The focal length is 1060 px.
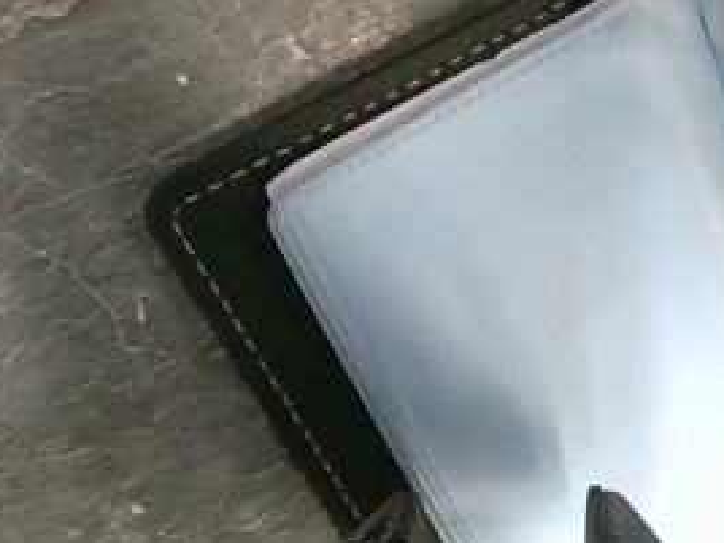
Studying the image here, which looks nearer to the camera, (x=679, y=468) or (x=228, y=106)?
(x=228, y=106)

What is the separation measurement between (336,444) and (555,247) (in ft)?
0.130

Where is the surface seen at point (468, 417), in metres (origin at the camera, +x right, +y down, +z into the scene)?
(0.015, 0.020, 0.145)

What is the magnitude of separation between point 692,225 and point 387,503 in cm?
5.8

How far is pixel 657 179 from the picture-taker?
0.143 m

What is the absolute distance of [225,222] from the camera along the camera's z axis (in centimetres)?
13.2

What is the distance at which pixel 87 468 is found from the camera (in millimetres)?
141

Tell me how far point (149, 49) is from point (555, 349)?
64 mm

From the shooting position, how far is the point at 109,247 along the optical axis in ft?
0.443

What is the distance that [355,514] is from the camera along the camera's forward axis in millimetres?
148

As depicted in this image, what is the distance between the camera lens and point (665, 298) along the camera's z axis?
0.148m

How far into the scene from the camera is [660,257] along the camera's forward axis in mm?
146

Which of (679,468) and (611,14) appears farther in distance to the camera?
(679,468)

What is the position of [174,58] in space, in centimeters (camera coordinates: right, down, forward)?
(-2.1, -2.5, 13.2)

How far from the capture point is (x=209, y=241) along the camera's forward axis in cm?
13.3

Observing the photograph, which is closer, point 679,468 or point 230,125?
point 230,125

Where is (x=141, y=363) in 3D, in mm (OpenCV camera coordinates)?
(-28, 12, 140)

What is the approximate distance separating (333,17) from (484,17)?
0.061 feet

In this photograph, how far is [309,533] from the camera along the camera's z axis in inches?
5.99

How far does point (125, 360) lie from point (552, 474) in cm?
6.1

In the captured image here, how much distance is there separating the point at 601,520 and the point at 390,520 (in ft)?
0.087
